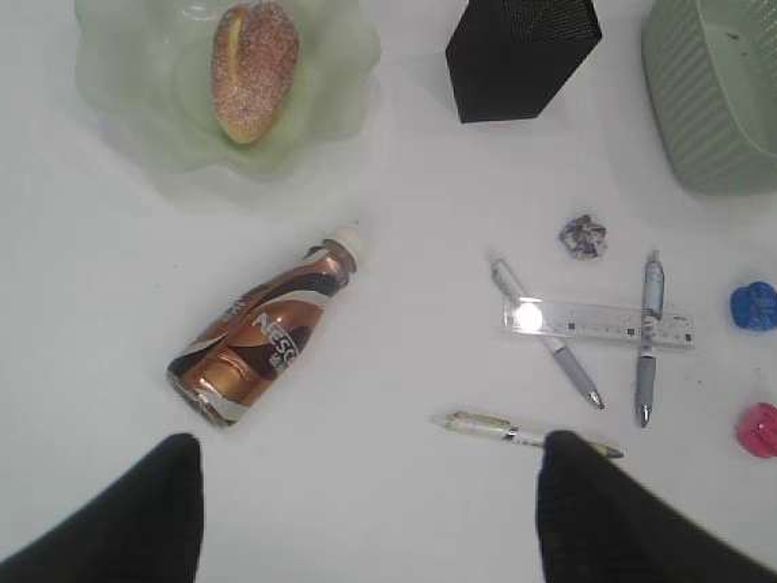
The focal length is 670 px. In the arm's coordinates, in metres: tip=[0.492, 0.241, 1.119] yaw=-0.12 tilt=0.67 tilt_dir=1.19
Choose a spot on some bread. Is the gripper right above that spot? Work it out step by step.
Bread: pixel (254, 60)
Where the gripper would land: (257, 490)
Gap right in the image ≈ -0.020 m
Gap up in the image ≈ 0.293 m
Image right, in the arm's axes = (cos(yaw), sin(yaw)) = (cos(-0.12), sin(-0.12)) = (0.993, -0.120)
Image up, in the arm's axes = (-sin(yaw), cos(yaw)) = (0.120, 0.993)
Move = gap right × image right + gap up × image up = -0.020 × (0.993, -0.120) + 0.293 × (0.120, 0.993) = (0.015, 0.293) m
Target = tip + move = (0.492, 0.241) + (0.015, 0.293) = (0.507, 0.534) m
Length of the move = √(0.015² + 0.293²) = 0.293 m
Lined up (within 0.02 m)? 0.293 ≥ 0.02, so no
